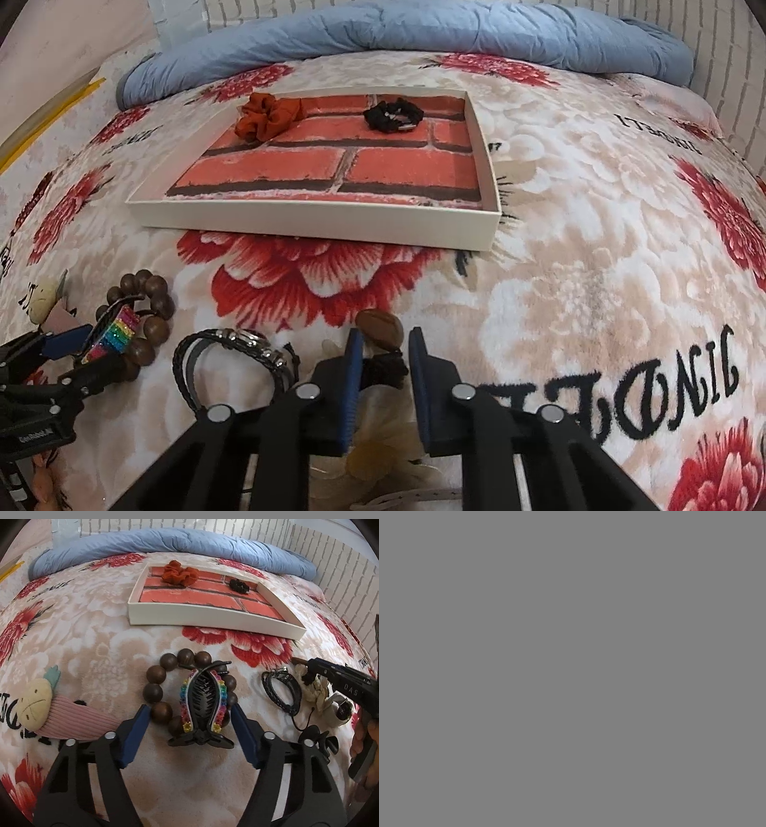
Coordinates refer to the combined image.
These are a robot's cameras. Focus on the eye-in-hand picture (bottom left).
What's the z-distance of the surface at (x=107, y=614) from the camera? No need to be exact.
=> Around 195 mm.
Which has the lower depth value, the surface at (x=104, y=729) or the surface at (x=314, y=688)?
=> The surface at (x=104, y=729).
Work out how far the surface at (x=255, y=625) is from the camera's viewpoint. No need to be exact.
=> Around 211 mm.
